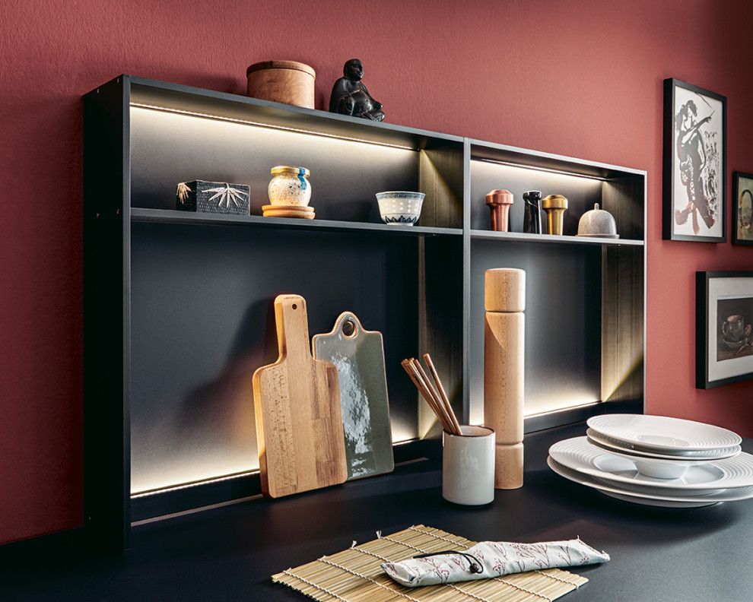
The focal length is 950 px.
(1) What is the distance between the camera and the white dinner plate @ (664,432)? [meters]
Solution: Roughly 1.384 m from the viewpoint.
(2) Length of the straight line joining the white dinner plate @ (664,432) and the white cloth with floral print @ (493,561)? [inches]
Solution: ~17.3 in
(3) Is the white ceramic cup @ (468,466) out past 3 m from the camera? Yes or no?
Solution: no
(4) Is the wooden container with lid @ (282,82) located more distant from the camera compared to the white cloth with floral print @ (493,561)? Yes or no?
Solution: yes
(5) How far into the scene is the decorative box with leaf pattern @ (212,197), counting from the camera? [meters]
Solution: Close to 1.198 m.
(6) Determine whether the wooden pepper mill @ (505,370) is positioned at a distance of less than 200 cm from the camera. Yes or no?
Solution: yes
